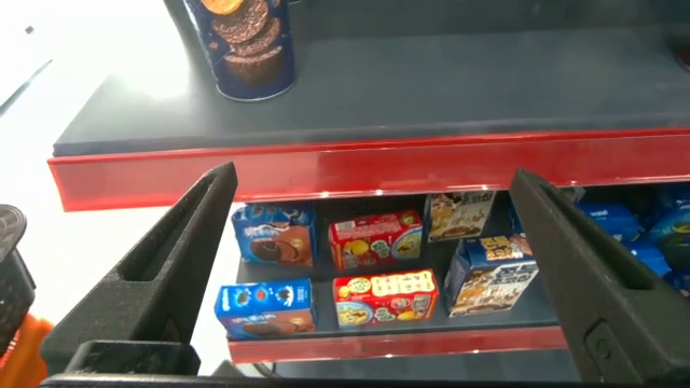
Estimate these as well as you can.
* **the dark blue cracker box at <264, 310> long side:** 13.3 centimeters.
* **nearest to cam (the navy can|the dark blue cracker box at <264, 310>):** The navy can.
